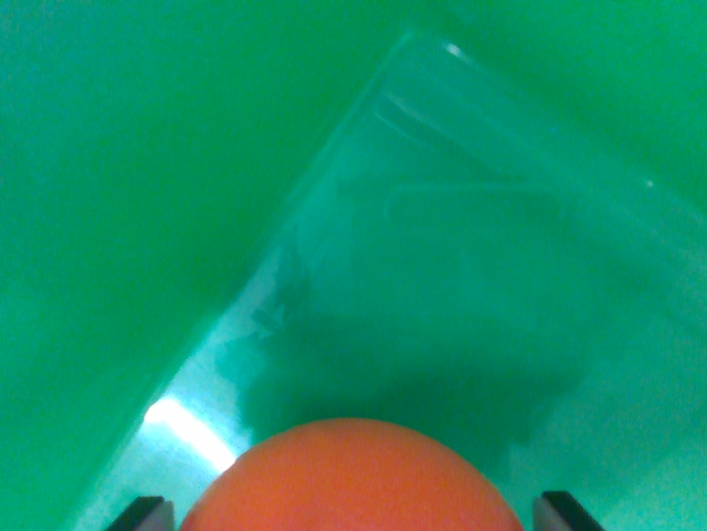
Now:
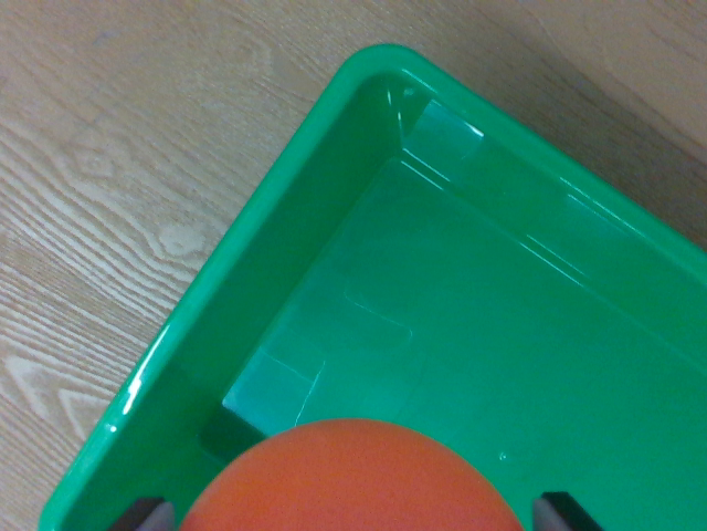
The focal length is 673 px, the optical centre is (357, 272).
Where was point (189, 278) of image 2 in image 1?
out of view
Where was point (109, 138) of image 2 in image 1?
out of view
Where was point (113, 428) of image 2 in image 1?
out of view
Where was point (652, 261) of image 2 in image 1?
out of view
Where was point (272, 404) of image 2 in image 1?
out of view
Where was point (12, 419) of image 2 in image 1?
out of view
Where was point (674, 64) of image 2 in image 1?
out of view
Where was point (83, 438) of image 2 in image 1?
out of view
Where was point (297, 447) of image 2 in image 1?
moved
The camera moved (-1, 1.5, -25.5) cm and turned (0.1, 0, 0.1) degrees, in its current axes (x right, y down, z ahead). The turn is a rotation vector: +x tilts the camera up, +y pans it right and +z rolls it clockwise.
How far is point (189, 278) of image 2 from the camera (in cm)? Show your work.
In image 1: out of view, so can't triangulate
Estimated depth ~ 44.1 cm
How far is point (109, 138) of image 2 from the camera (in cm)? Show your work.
In image 1: out of view, so can't triangulate
Estimated depth ~ 43.6 cm
